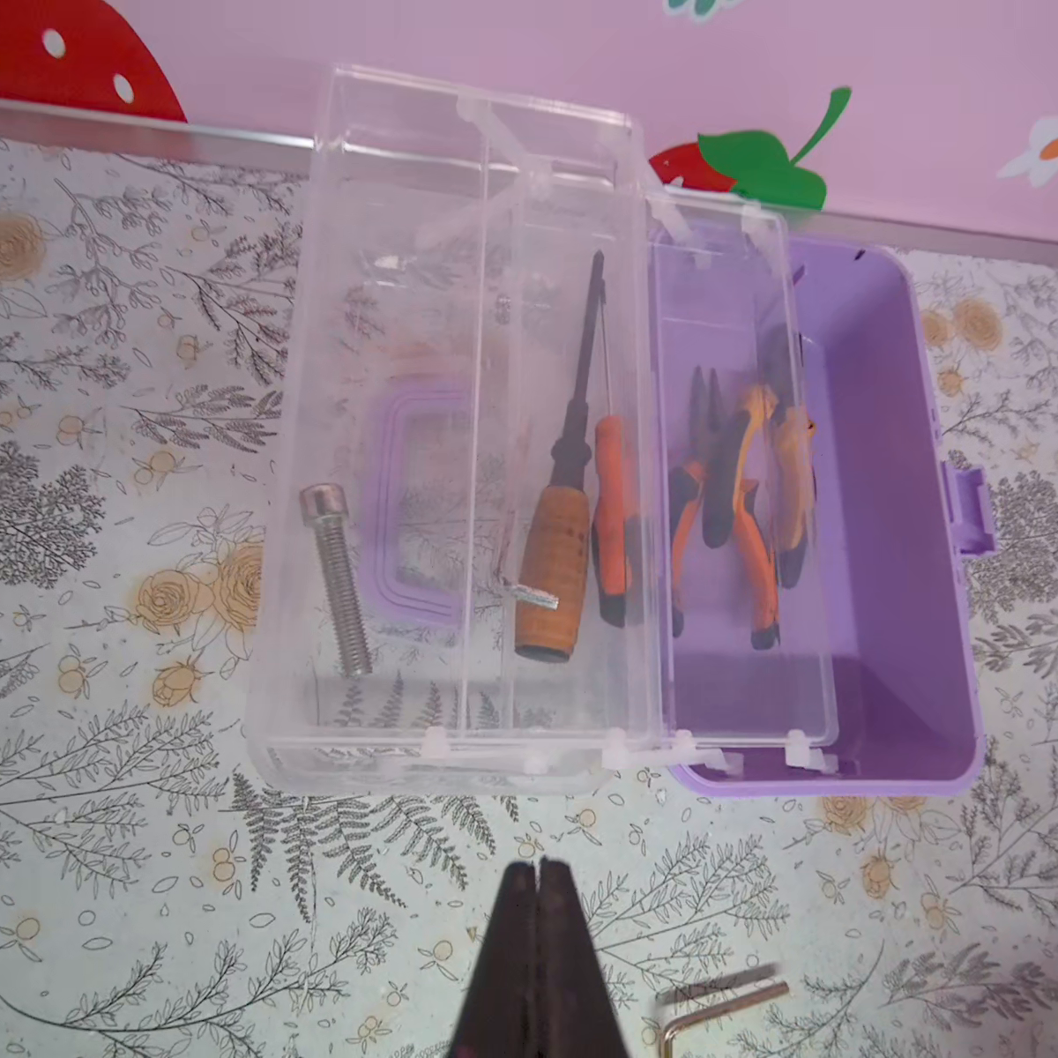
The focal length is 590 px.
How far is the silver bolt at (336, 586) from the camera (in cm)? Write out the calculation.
Actual size ≈ 6.1 cm
Edges: (319, 483), (351, 675)
Size in the image = √((351 − 319)² + (675 − 483)²) = 195 px
Distance = focal length × actual size ÷ size in the image = 590 × 6.1 ÷ 195 = 18.5 cm
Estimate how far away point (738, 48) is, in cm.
33.9
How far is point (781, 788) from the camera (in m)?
0.250
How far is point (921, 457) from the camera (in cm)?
30.9
